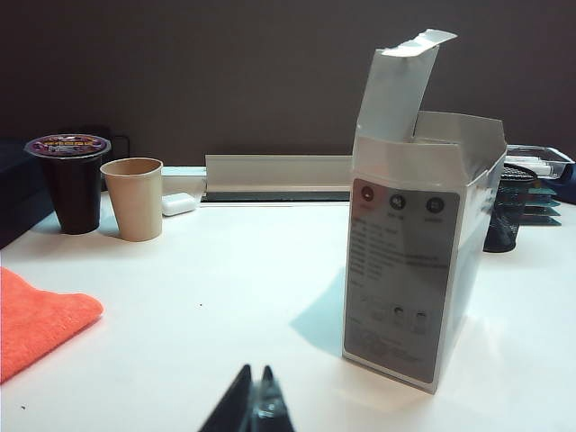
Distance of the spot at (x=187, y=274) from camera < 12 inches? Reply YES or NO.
NO
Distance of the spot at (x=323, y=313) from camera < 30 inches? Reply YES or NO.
YES
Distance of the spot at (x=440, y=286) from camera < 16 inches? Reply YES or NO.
YES
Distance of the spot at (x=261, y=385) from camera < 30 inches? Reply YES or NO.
YES
